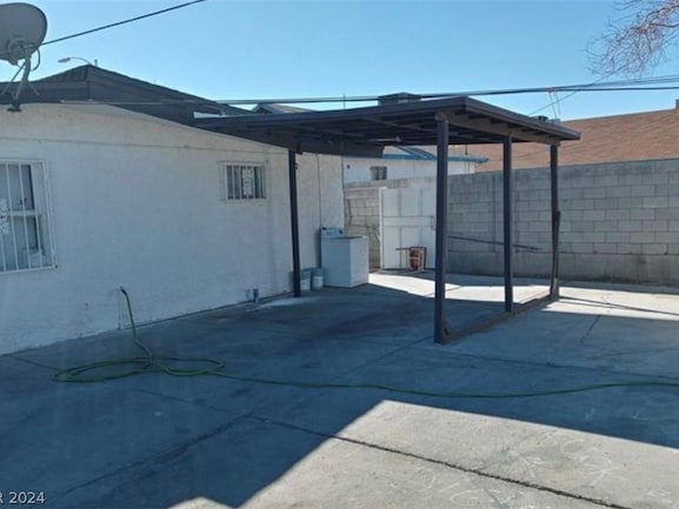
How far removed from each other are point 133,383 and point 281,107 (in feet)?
24.1

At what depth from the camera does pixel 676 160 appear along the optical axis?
8898mm

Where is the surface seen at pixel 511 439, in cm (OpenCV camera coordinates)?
(112, 121, 360)

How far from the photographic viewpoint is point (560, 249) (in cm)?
1023

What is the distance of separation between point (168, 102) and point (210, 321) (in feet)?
9.69

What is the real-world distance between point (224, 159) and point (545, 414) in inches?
246

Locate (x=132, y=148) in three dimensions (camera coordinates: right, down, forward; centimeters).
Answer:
(-272, -139, 731)

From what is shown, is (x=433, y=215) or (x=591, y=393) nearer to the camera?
(x=591, y=393)

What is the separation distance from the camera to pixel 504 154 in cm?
737

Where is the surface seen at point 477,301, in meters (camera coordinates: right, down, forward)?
(2.11, 0.72, 8.47)

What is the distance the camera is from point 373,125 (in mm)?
7298

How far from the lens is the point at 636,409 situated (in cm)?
400

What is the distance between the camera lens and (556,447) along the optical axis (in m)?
3.45

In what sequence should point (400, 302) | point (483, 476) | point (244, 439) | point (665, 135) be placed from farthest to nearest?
point (665, 135)
point (400, 302)
point (244, 439)
point (483, 476)

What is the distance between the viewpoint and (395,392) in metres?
4.60

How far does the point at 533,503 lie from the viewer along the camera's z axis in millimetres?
2824

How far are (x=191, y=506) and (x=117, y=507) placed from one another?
0.40m

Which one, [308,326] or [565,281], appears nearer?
[308,326]

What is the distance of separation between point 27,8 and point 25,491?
458cm

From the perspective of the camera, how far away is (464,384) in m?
4.72

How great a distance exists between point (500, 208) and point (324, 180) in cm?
354

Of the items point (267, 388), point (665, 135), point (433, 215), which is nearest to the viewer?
point (267, 388)

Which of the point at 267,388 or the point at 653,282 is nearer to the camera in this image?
the point at 267,388
